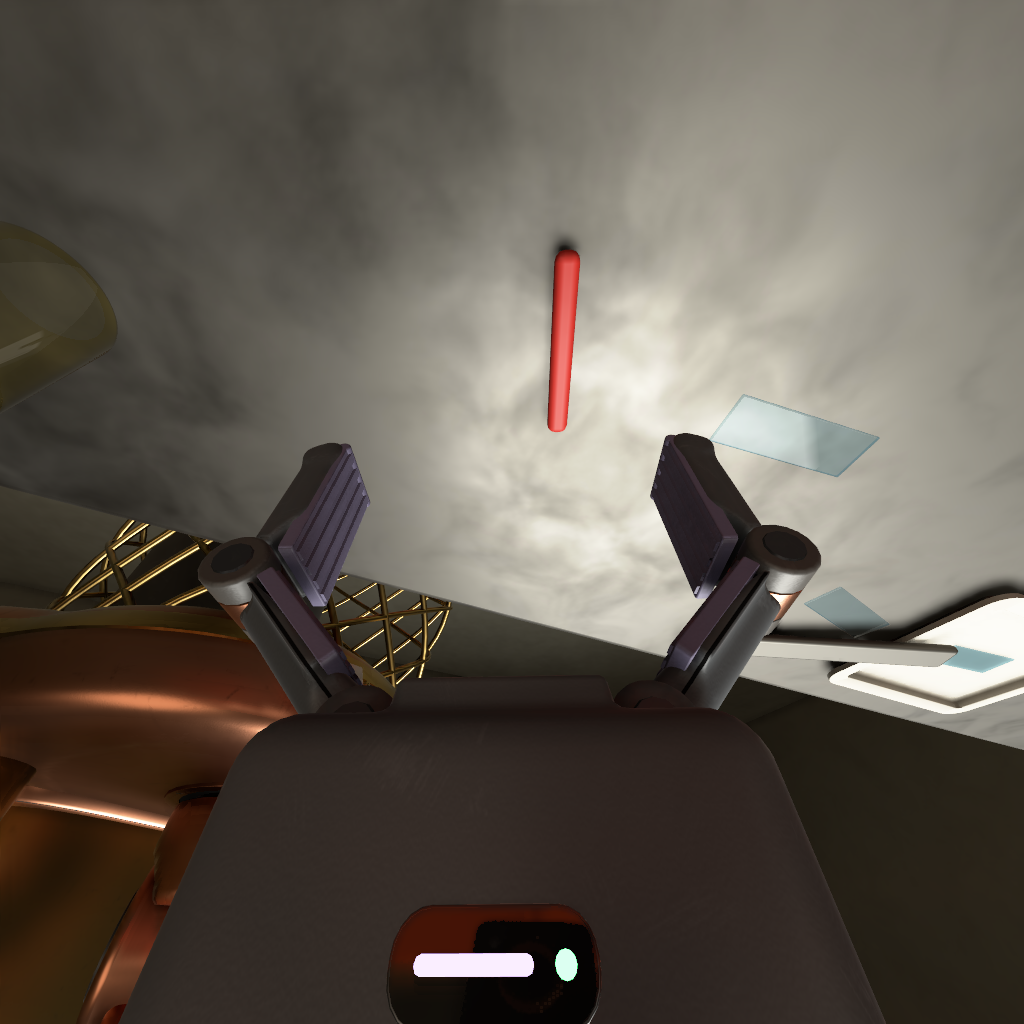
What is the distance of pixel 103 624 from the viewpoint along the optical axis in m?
0.303

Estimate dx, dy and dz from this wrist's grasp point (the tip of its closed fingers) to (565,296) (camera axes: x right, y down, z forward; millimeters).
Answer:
(23, -72, 29)

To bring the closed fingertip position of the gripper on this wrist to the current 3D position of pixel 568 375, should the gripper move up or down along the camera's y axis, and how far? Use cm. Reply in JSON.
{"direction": "up", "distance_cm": 4.8}

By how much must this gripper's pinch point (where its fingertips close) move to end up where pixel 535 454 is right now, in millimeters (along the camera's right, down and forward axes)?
(14, -17, 92)

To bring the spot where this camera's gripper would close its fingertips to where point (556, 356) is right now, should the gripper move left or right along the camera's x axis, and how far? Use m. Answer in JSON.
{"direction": "right", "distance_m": 0.021}

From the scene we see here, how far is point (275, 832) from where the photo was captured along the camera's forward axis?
4.5 centimetres

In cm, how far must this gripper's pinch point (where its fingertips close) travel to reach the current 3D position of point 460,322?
8.4

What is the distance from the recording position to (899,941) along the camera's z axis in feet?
5.308

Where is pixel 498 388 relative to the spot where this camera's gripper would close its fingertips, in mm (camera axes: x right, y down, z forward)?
(-5, -46, 65)

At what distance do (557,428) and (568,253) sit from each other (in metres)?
0.075

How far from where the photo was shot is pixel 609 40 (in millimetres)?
124

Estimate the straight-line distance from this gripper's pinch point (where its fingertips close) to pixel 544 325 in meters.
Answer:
0.082

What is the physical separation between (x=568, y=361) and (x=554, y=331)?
15 mm

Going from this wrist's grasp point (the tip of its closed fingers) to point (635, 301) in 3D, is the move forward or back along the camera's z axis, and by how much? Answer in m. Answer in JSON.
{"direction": "forward", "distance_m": 0.038}

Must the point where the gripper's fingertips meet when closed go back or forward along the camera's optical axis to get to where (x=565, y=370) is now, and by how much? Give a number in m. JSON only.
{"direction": "forward", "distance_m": 0.050}

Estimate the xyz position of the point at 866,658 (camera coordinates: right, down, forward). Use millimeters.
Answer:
(298, 123, 348)

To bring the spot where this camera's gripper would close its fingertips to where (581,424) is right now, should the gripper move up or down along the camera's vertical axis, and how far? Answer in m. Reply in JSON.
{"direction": "up", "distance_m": 0.031}

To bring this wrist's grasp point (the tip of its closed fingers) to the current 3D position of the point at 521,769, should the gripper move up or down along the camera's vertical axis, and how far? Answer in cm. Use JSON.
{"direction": "down", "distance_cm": 4.5}

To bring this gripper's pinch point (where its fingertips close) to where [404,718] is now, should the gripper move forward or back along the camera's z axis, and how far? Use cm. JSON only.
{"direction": "back", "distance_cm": 8.0}
